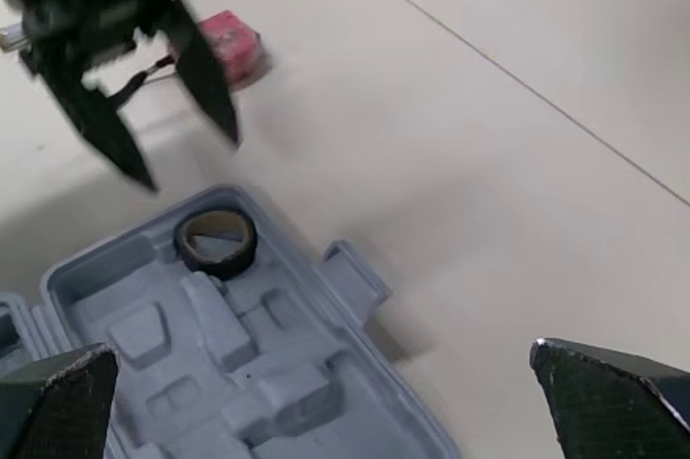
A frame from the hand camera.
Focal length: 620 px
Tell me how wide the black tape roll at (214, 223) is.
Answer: 4.3 centimetres
